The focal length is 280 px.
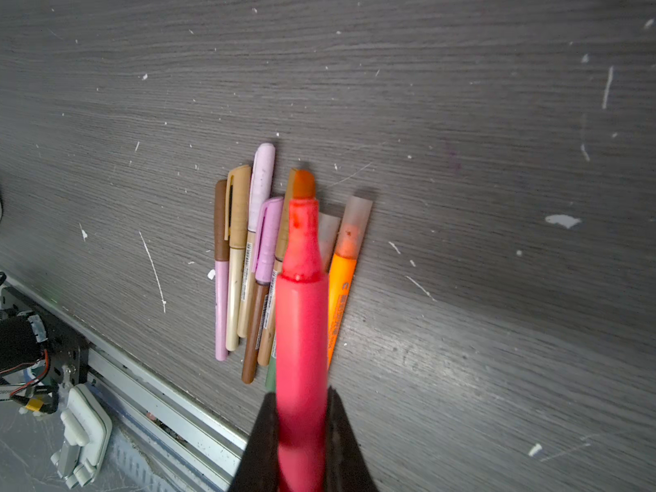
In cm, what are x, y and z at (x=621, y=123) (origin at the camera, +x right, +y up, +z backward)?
(13.0, 5.1, -13.8)

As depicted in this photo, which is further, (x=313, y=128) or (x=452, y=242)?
(x=313, y=128)

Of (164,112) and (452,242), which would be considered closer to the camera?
(452,242)

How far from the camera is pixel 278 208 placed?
0.619 ft

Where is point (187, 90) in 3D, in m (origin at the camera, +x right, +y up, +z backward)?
(-0.118, 0.121, -0.219)

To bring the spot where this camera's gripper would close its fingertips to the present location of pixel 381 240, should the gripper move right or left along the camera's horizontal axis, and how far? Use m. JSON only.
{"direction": "right", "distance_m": 0.043}

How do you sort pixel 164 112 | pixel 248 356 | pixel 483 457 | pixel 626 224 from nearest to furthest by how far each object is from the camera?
pixel 626 224, pixel 483 457, pixel 248 356, pixel 164 112

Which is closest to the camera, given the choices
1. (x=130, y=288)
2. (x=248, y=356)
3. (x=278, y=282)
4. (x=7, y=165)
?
(x=278, y=282)

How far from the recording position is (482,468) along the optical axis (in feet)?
0.55

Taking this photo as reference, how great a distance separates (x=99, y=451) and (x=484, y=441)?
373mm

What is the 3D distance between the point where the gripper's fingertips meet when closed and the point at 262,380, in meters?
0.14

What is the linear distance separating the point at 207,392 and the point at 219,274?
0.11m

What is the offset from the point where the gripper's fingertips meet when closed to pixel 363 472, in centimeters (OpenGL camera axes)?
(1.8, 0.6, 3.3)

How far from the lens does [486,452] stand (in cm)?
16.7

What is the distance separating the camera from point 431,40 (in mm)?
159

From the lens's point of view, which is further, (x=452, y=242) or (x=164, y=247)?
(x=164, y=247)

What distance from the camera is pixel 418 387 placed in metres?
0.18

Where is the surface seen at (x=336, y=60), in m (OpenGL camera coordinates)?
(0.004, 0.110, -0.177)

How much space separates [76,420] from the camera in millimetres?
271

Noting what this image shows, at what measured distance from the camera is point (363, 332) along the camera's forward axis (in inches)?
7.32

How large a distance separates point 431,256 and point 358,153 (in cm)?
7.4

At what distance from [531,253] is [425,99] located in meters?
0.10

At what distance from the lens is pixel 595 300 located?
146 millimetres

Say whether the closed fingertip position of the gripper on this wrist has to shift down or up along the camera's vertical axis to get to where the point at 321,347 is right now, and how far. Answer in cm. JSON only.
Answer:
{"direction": "up", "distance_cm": 2.6}

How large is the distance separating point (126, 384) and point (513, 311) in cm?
35.7

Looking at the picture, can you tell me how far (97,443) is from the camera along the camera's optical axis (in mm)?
270

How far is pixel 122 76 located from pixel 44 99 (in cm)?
14.7
